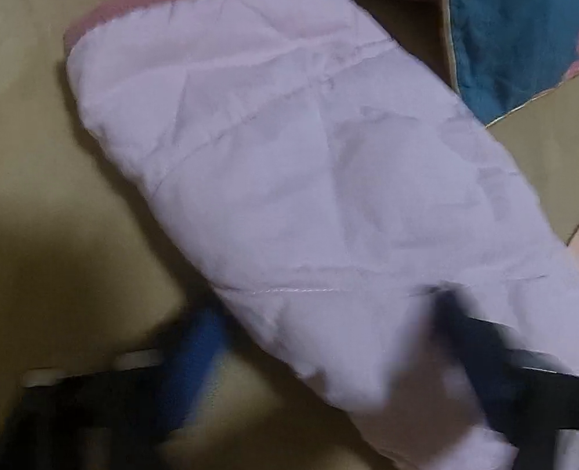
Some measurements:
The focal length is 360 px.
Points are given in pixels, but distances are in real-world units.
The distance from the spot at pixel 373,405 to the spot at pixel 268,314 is 43 mm.
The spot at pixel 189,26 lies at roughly 118 mm from the camera.
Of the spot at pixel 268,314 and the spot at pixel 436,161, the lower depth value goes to the spot at pixel 268,314.
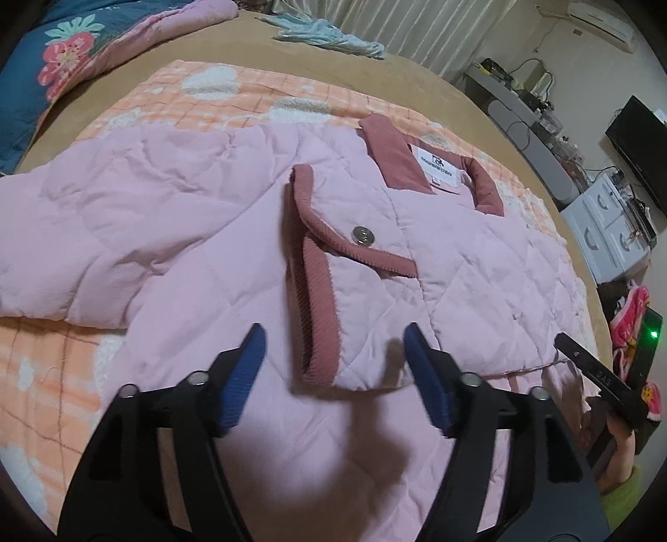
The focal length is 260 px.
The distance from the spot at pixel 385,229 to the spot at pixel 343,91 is 381 mm.
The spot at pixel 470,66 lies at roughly 1754 mm from the camera.
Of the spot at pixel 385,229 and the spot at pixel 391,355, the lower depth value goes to the spot at pixel 391,355.
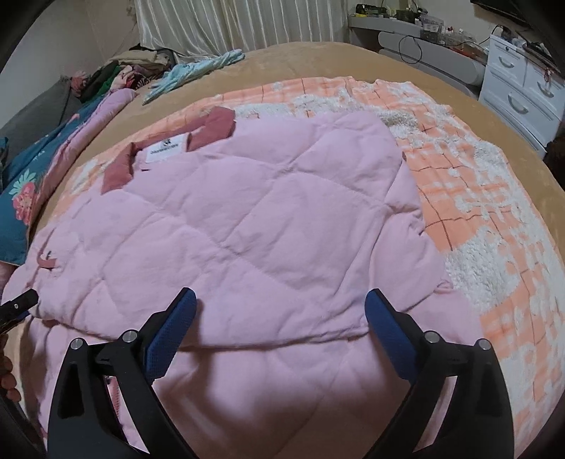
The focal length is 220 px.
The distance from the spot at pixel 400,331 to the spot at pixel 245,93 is 457 mm.
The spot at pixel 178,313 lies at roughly 88 mm from the camera.
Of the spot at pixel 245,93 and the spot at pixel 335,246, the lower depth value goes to the spot at pixel 335,246.
